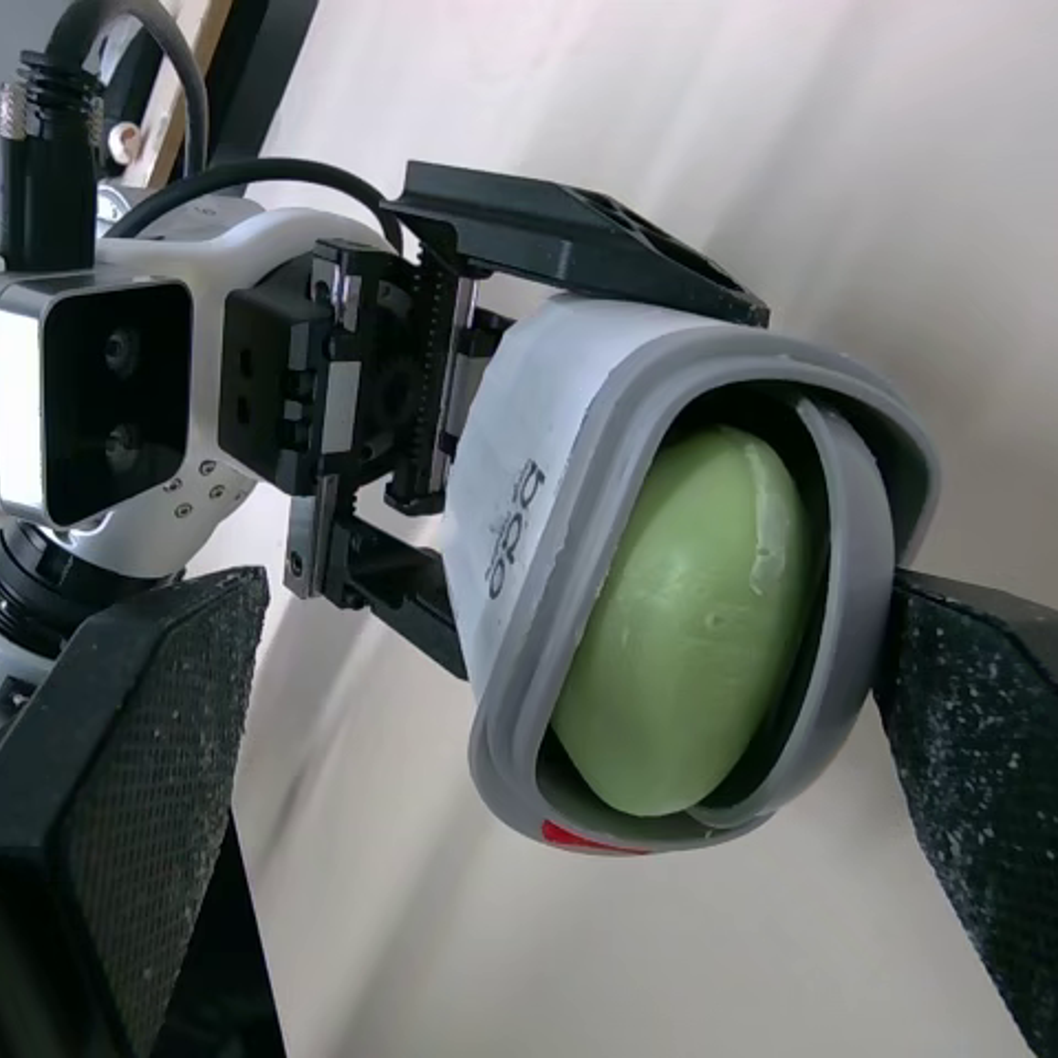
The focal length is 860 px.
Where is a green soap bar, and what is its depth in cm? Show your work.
Position in the image: (679, 666)
Endpoints: (623, 809), (769, 445)
Apparent span = √((769 - 623)² + (809 - 445)²) = 392 px
Real span ≈ 4.2 cm
Depth = focal length × real span / apparent span = 860 × 4.2 / 392 = 9.2 cm
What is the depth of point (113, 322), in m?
0.146
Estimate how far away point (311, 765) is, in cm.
37.0
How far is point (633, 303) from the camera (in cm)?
11.9
